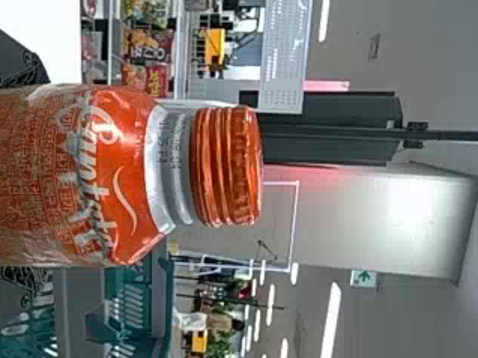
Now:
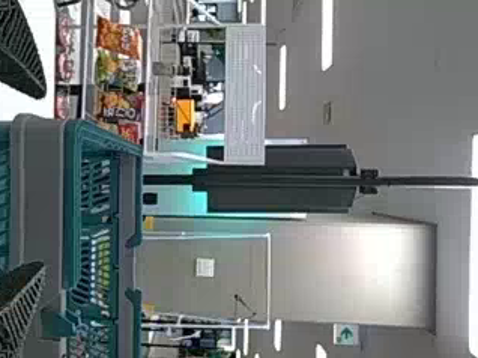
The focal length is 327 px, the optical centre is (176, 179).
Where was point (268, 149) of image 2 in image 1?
[307, 96]
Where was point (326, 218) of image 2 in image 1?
[359, 167]
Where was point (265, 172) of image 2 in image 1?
[301, 121]
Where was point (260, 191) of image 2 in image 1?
[294, 142]
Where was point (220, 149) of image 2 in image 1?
[254, 94]
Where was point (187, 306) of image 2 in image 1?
[211, 247]
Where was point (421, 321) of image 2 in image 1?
[444, 272]
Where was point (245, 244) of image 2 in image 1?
[272, 190]
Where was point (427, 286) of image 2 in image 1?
[458, 240]
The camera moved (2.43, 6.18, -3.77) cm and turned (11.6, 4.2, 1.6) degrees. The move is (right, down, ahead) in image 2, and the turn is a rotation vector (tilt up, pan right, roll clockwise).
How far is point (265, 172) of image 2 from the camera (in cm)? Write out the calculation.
Same point in image 1: (301, 121)
Lens distortion: small
Without the rotation = (301, 121) rotated by (-11.6, -4.2, -1.6) degrees = (272, 185)
Shift in y = 185 - 172 = 13 px
Pixels from centre = 185 - 179 = 6 px
Depth = (focal length × move down - pixels from centre × move ahead) / shift = (327 × 6.18 - 6 × (-3.77)) / 13 = (2020.86 - (-22.62)) / 13 = 2043.48 / 13 = 157.2 cm
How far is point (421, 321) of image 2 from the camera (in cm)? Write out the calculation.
Same point in image 1: (444, 272)
Lens distortion: too large to triangulate
Estimated depth ≈ 214.4 cm
